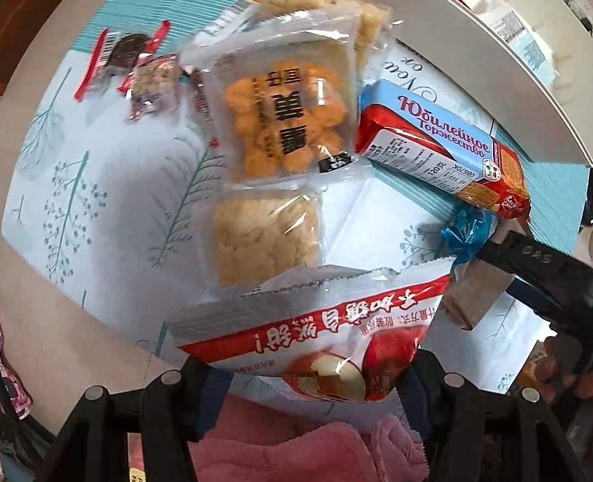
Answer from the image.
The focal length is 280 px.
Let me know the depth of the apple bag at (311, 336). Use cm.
about 7.8 cm
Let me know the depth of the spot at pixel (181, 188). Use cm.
about 20.6 cm
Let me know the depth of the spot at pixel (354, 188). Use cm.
about 21.3 cm
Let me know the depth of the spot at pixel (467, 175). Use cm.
about 16.5 cm
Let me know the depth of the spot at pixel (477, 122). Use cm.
about 21.1 cm
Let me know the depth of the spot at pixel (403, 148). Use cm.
about 16.0 cm
